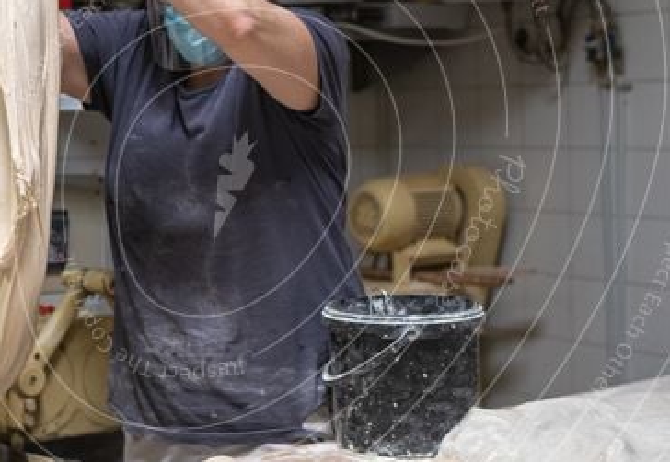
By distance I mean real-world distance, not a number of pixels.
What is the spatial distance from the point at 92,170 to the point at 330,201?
37.6 inches

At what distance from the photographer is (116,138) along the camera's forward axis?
201 centimetres

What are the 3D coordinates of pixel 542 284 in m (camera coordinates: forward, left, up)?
(3.45, -0.50, -0.13)

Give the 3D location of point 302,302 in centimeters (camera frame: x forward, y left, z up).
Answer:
(196, 5, -10)

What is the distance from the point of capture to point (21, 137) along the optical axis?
1.70 metres

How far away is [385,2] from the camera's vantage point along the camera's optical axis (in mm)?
3284

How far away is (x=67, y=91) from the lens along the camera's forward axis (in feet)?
6.85

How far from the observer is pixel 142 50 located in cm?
201

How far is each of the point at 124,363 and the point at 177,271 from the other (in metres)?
0.17

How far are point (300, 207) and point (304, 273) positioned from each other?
0.31 ft

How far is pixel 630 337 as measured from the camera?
10.8 feet

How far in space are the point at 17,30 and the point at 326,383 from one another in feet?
1.97

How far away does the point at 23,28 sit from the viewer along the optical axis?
5.64ft

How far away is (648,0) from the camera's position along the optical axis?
3.18 m

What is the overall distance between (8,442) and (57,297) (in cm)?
27

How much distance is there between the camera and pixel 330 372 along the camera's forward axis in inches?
72.0

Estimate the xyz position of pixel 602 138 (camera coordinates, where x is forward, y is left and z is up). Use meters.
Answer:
(3.30, -0.62, 0.21)

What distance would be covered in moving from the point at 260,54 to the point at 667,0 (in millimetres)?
1620

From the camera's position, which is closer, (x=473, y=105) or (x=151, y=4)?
(x=151, y=4)

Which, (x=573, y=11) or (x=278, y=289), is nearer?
(x=278, y=289)

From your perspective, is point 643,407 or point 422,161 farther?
point 422,161
